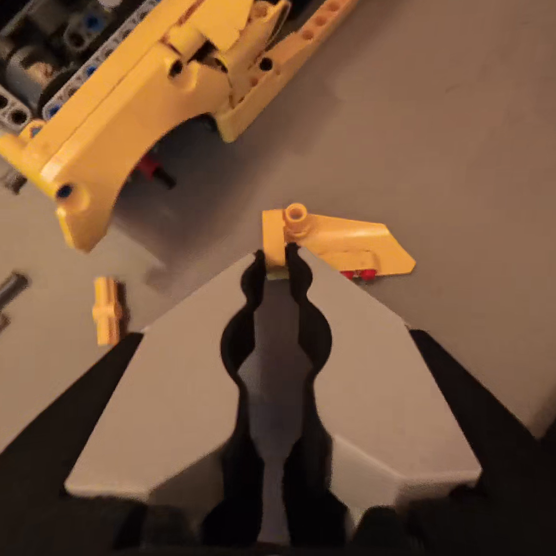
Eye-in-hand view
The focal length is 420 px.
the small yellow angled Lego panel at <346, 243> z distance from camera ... 15.5 centimetres
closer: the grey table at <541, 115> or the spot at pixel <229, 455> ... The spot at pixel <229, 455>
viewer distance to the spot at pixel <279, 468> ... 14.5 centimetres
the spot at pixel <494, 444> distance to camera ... 6.9 centimetres
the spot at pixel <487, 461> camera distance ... 6.6 centimetres
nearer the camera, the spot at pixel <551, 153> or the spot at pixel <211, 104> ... The spot at pixel <211, 104>
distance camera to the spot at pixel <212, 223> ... 16.3 centimetres
